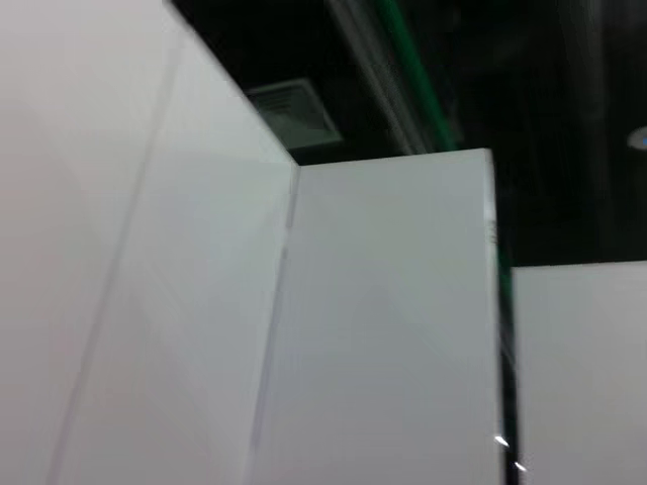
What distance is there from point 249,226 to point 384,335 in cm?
32.7

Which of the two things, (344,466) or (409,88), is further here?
(409,88)

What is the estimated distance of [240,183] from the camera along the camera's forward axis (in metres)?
1.167

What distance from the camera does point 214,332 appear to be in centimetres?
101.3

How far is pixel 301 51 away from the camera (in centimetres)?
379.3

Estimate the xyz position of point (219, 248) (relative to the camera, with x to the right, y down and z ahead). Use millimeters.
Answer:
(-167, 5, 1063)

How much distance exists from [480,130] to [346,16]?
5.655 ft

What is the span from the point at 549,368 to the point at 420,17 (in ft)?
8.780

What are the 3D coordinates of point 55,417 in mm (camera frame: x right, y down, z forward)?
(-291, 192, 692)

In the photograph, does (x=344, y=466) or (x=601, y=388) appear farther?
(x=601, y=388)

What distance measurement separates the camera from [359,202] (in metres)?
1.312

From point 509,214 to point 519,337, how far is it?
424.0 centimetres

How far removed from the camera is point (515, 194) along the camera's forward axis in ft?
17.355

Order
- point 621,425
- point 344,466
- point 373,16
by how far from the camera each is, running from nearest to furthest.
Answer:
point 344,466
point 621,425
point 373,16

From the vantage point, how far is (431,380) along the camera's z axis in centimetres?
103.9

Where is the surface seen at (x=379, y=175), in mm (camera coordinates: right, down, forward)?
(137, -153, 1339)

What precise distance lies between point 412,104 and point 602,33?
1.142 m

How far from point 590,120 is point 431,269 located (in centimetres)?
370.7

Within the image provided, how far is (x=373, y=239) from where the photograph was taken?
1246 mm

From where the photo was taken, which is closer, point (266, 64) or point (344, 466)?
point (344, 466)

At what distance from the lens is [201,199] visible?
1.033 metres

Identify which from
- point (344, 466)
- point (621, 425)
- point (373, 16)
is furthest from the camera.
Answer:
point (373, 16)

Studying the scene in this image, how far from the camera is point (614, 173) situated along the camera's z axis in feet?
16.021
